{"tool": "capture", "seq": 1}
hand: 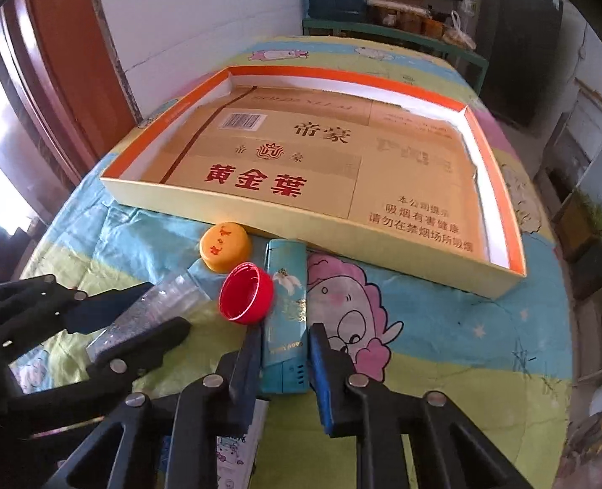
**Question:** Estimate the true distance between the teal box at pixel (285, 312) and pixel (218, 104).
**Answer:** Roughly 248 millimetres

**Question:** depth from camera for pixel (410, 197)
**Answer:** Roughly 170 millimetres

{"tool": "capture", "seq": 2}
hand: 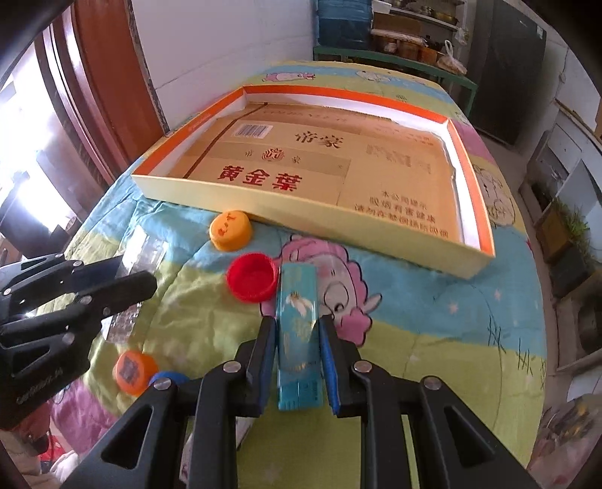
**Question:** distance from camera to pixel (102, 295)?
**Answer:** Roughly 88 millimetres

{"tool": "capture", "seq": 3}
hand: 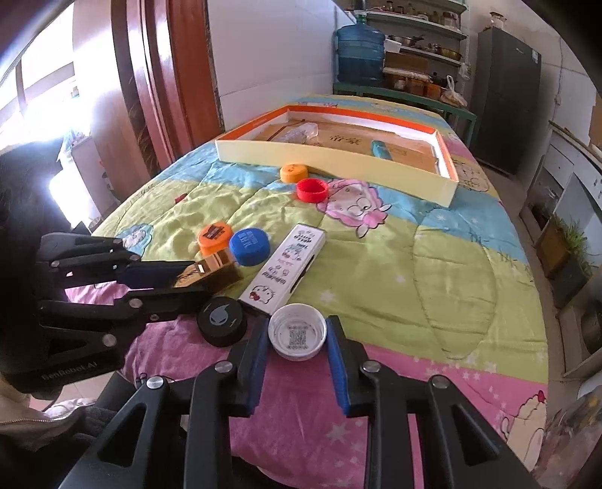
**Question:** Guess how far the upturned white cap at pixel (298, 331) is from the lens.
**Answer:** Roughly 118 millimetres

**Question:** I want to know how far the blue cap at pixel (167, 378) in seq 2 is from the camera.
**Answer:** Roughly 67 millimetres

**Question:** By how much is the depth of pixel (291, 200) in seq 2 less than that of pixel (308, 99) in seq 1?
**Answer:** 123 millimetres

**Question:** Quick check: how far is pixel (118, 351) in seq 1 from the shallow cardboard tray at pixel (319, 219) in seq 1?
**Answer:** Roughly 112 millimetres

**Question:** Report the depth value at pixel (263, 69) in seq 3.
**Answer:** Roughly 431 millimetres

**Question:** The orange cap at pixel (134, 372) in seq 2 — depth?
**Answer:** Roughly 99 millimetres

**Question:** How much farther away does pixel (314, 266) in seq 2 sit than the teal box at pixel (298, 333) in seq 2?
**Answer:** Roughly 22 millimetres

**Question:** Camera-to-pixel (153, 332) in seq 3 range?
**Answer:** Roughly 124 millimetres

